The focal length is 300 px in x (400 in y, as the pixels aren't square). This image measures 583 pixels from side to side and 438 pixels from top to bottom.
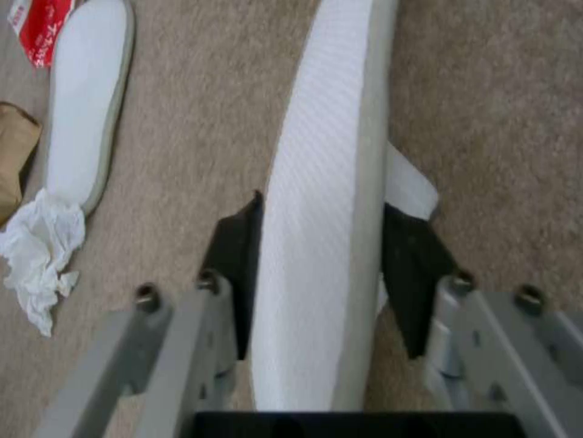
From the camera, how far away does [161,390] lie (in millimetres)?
56

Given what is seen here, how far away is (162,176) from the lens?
28.8 cm

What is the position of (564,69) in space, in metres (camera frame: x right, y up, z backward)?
(0.136, 0.056, -0.148)

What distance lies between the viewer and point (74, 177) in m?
0.327

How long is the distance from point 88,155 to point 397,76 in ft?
1.088

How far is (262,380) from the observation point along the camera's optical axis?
0.147 metres

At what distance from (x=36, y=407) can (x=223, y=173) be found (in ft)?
0.873

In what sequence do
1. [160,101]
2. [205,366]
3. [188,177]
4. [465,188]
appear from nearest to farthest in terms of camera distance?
[205,366] → [465,188] → [188,177] → [160,101]

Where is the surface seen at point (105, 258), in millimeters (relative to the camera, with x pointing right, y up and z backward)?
(-191, -31, -300)

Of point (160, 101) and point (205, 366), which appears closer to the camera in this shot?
point (205, 366)

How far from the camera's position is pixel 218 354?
7.9cm

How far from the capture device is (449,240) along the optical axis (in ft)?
0.501

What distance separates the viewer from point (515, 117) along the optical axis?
0.501 ft

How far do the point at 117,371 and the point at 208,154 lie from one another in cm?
21.2

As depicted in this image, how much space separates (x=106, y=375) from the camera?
0.204 feet

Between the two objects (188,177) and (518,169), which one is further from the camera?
(188,177)

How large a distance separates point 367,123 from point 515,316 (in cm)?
8.0

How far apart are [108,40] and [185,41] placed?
0.433 feet

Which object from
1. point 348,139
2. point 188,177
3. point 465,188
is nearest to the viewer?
point 348,139

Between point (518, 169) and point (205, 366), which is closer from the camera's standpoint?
point (205, 366)

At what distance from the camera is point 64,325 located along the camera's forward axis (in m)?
0.307

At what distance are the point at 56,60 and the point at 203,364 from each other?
0.473 m

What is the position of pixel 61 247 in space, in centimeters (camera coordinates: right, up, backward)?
(-25.3, -2.4, -32.0)
